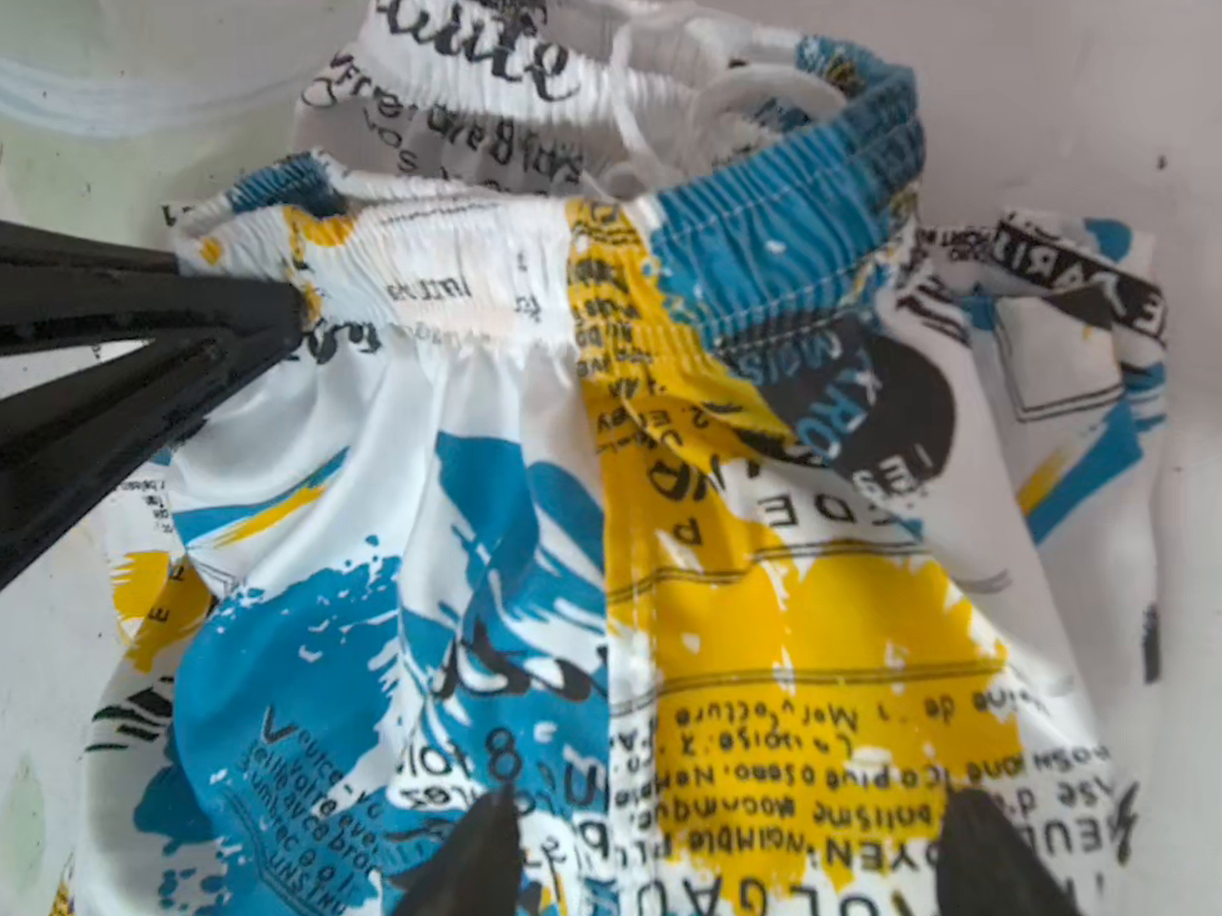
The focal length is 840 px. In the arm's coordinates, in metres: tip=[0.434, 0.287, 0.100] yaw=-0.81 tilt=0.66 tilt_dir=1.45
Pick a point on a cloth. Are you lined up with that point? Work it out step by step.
Cloth: pixel (673, 506)
Going straight down, the gripper lands at: (816, 733)
Offset right in the picture ≈ -0.022 m
Offset up in the picture ≈ 0.031 m
Picture right, in the arm's axes = (cos(yaw), sin(yaw)) = (cos(-0.81), sin(-0.81)) = (0.689, -0.724)
Picture up, in the arm's axes = (-sin(yaw), cos(yaw)) = (0.724, 0.689)
Move = offset right × picture right + offset up × picture up = -0.022 × (0.689, -0.724) + 0.031 × (0.724, 0.689) = (0.007, 0.037) m
New position = tip + move = (0.434, 0.287) + (0.007, 0.037) = (0.441, 0.324) m
Length of the move = √(0.007² + 0.037²) = 0.038 m
Lined up (within 0.02 m)? 0.038 ≥ 0.02, so no
